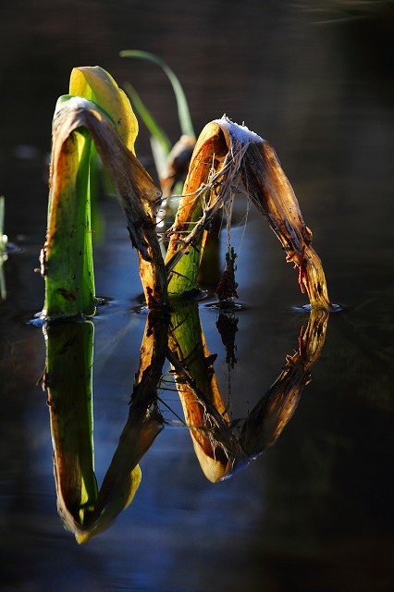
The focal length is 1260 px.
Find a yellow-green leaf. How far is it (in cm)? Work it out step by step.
Pixel: (105, 99)
Edges: (79, 67), (136, 137)
Size in pixels = √((136 - 79)² + (137 - 67)²) = 90 px
Real size ≈ 5.5 cm
Depth = focal length × real size / size in pixels = 1260 × 5.5 / 90 = 77.0 cm
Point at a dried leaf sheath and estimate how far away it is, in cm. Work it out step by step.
Pixel: (124, 184)
Edges: (70, 99), (165, 302)
Size in pixels = √((165 - 70)² + (302 - 99)²) = 224 px
Real size ≈ 13.3 cm
Depth = focal length × real size / size in pixels = 1260 × 13.3 / 224 = 74.8 cm
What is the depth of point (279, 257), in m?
1.008
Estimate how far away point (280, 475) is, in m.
0.638
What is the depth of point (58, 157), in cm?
73.8
